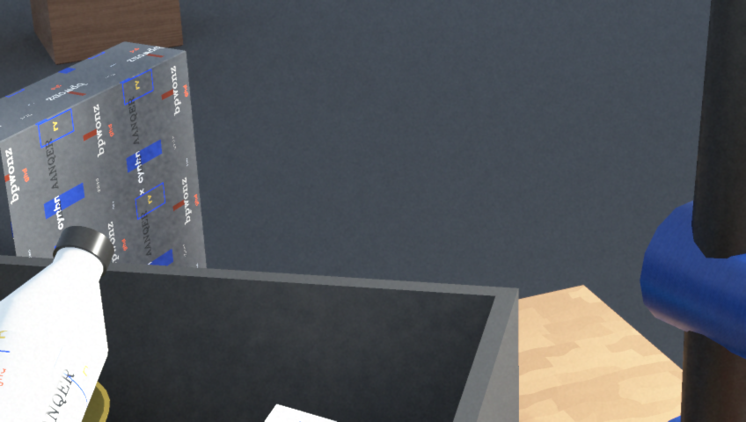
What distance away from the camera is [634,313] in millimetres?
2636

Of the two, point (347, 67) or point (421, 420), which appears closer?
point (421, 420)

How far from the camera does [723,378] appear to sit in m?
1.003

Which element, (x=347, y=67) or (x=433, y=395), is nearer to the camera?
(x=433, y=395)

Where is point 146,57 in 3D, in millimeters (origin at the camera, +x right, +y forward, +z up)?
(-157, 1089, 106)

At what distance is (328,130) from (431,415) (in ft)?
8.465

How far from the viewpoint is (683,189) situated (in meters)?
3.099

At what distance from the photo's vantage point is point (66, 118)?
1.001 m

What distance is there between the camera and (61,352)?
777 millimetres

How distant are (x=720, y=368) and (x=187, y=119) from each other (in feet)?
1.333

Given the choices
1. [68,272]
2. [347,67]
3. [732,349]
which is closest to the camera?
[68,272]

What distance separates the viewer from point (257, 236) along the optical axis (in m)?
2.980

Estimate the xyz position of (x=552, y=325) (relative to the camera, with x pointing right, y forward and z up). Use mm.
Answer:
(148, 1303, -95)

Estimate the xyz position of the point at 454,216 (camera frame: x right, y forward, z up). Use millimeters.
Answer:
(156, 3026, -11)

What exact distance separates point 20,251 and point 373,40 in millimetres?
3118

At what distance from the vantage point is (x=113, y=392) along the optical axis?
0.962m

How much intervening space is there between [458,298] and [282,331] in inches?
4.27

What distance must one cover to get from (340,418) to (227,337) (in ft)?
0.270

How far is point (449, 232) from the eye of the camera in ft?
9.715

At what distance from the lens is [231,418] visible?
3.119ft

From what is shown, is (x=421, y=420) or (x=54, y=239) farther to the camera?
(x=54, y=239)

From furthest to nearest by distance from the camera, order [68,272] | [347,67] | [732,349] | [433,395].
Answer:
1. [347,67]
2. [732,349]
3. [433,395]
4. [68,272]

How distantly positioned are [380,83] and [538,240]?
951 millimetres
